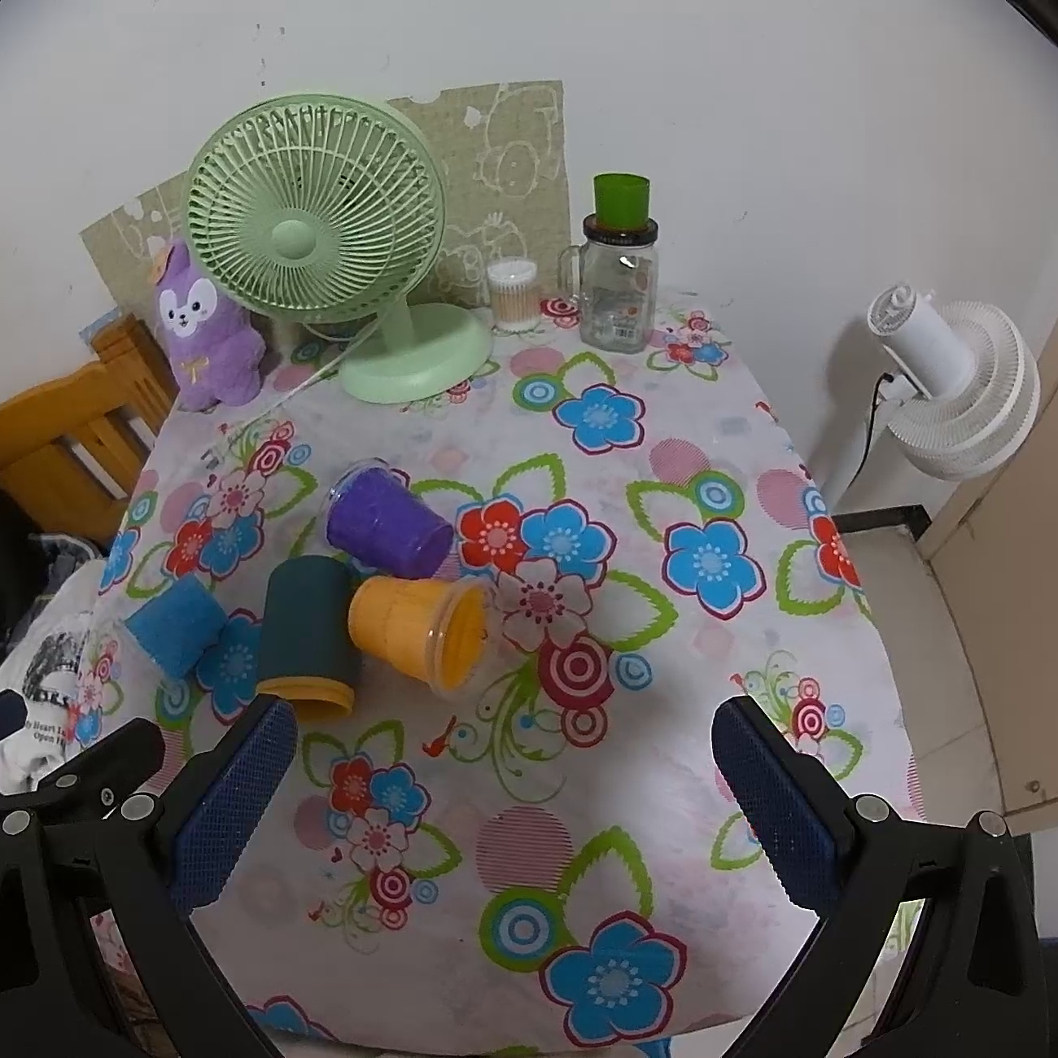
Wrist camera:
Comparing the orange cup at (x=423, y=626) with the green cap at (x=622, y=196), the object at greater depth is the green cap.
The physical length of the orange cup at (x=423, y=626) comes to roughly 9.0 cm.
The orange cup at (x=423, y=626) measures 5.9 cm across.
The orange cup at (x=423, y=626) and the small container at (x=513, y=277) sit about 39.3 cm from each other.
